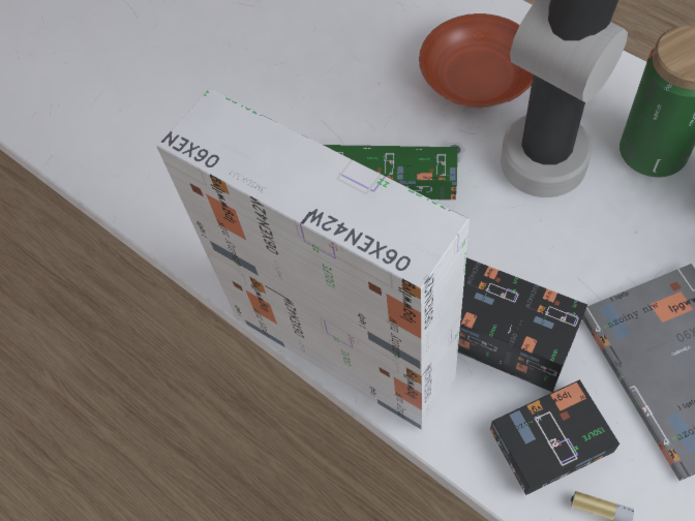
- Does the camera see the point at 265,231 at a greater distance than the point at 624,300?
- No.
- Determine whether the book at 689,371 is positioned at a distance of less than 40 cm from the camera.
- No.
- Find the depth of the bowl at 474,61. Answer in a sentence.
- The camera is 96.3 cm from the bowl at 474,61.
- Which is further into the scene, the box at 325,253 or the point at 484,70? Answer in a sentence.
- The point at 484,70 is the farther one.
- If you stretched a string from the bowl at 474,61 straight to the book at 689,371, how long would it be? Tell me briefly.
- Just about 42.0 cm.
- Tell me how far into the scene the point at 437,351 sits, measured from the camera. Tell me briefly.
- Somewhere near 65.6 cm.
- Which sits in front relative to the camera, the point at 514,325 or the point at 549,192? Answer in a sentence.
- It looks like the point at 514,325 is nearer.
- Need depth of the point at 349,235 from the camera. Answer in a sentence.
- It's roughly 54.0 cm from the lens.
